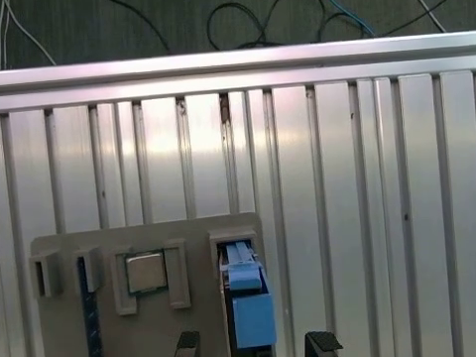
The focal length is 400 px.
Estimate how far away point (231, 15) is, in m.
1.191
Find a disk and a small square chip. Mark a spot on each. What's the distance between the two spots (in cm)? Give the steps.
Disk: at (251, 320), depth ≈ 20.3 cm
Small square chip: at (144, 272), depth ≈ 34.3 cm
Offset in the image plane ≈ 8.5 cm
Depth offset = 34.3 - 20.3 = 14.0 cm
Distance = √(offset in the image plane² + depth offset²) = √(8.5² + 14.0²) = 16.4 cm
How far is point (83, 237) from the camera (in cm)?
35.0
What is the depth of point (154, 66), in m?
0.357
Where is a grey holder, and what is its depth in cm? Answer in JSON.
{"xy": [196, 233], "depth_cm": 35.2}
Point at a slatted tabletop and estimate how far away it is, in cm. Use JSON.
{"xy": [410, 203], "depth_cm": 37.1}
